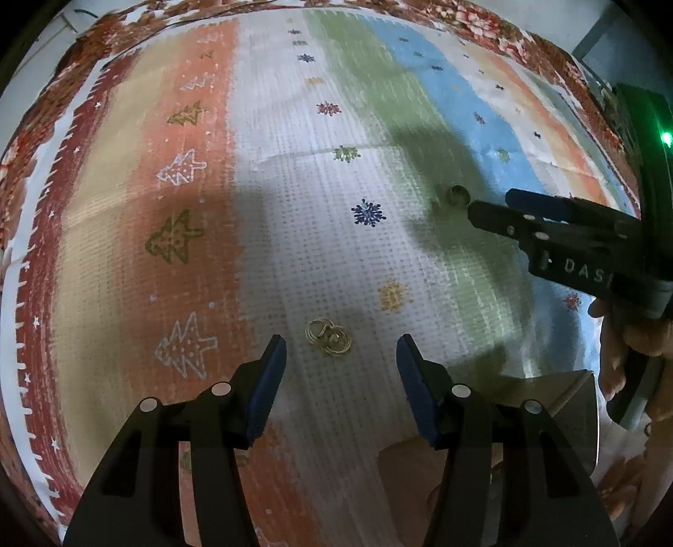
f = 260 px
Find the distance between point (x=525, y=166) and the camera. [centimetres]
23.5 centimetres
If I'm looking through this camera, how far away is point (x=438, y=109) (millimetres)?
232 millimetres
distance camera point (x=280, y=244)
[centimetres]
15.6 centimetres
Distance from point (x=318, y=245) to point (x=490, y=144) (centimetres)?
23.8 centimetres
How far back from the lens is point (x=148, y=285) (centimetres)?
13.2 centimetres
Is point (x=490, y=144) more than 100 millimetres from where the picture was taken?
Yes
